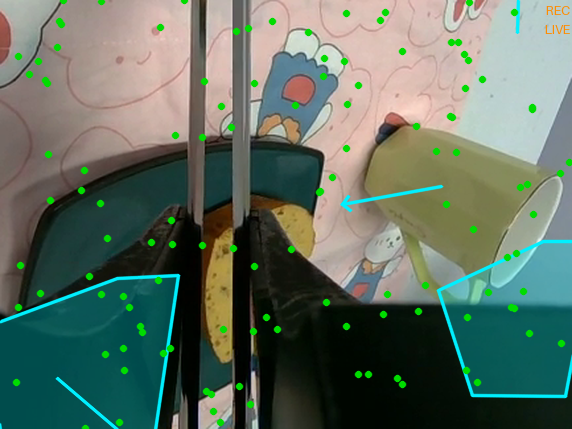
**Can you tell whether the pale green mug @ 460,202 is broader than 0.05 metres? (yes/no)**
Yes

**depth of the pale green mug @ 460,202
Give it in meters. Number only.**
0.322

